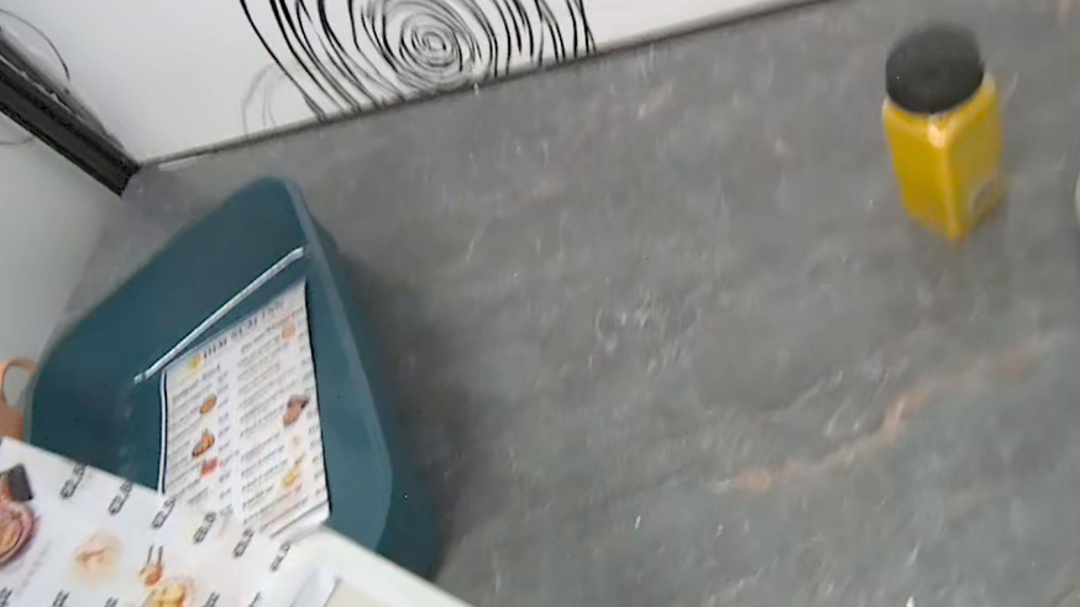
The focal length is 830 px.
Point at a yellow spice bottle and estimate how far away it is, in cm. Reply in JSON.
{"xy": [938, 85], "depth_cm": 38.2}
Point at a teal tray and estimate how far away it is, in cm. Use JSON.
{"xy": [89, 406], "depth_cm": 63.9}
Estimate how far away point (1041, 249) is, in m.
0.432
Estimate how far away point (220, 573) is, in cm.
24.6
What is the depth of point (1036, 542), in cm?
36.6
